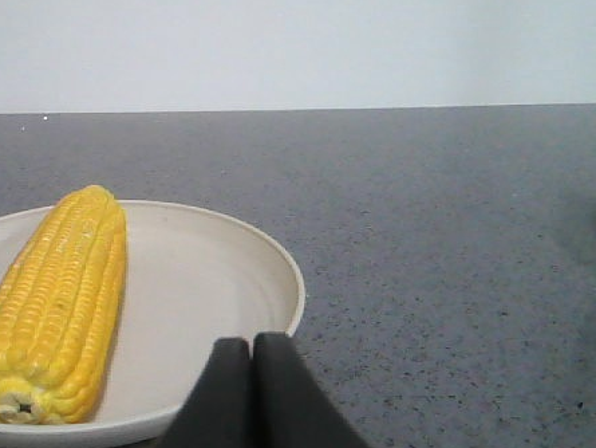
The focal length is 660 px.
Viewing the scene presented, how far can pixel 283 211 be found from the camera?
465 millimetres

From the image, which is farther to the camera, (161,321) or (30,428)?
(161,321)

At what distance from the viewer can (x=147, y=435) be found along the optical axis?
243mm

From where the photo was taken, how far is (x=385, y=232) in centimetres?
44.2

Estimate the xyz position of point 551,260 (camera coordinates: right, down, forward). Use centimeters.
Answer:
(15.3, 2.2, 41.8)

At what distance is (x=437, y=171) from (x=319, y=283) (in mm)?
225

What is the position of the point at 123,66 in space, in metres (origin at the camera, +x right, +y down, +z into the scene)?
(-0.177, -0.160, 0.659)

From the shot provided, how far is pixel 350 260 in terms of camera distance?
1.320 feet

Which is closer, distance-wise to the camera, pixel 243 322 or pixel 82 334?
pixel 82 334

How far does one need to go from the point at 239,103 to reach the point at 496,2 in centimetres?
28.9

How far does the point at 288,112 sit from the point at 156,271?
375mm

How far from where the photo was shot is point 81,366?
237 mm

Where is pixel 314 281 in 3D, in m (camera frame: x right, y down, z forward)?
(0.009, 0.032, 0.377)

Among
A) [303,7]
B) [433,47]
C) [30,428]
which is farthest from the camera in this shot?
[433,47]

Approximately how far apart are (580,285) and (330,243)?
14.5cm

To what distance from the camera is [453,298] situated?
0.369 metres

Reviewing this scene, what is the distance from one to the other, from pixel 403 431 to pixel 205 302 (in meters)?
0.120

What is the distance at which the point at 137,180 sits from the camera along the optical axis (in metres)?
0.508

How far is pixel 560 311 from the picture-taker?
1.194 ft

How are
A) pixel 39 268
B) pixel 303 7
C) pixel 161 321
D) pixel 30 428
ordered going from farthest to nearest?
pixel 303 7 > pixel 161 321 > pixel 39 268 > pixel 30 428

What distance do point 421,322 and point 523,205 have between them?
19.3 centimetres

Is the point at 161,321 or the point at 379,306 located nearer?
the point at 161,321

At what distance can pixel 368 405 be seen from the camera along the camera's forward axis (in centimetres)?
28.3
